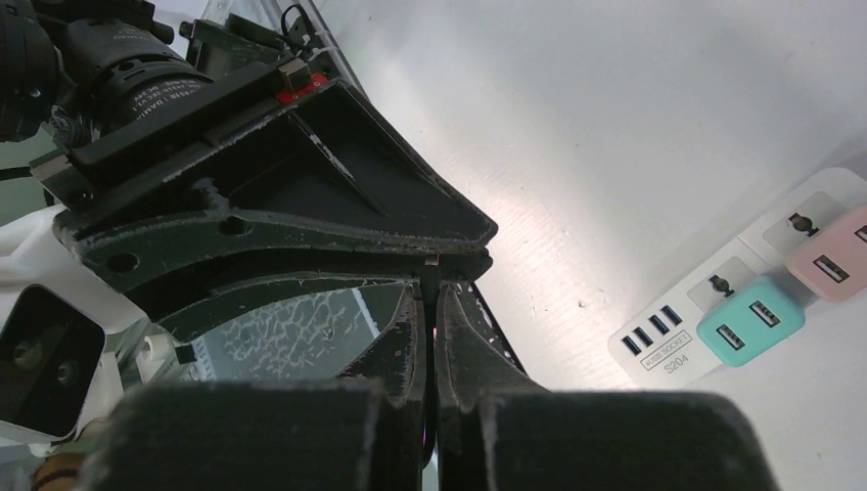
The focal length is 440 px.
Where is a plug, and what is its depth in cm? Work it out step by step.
Position in the image: (757, 319)
Edge pixels: (714, 351), (788, 295)
Span in pixels = sqrt((788 - 714)^2 + (351 - 295)^2) = 93 px
True span ≈ 4.0 cm
Depth = focal length * true span / span in pixels = 440 * 4.0 / 93 = 18.9 cm
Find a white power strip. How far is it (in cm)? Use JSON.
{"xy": [657, 350], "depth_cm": 26.8}
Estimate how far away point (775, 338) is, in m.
0.196
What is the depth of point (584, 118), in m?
0.323
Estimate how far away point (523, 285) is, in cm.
35.5
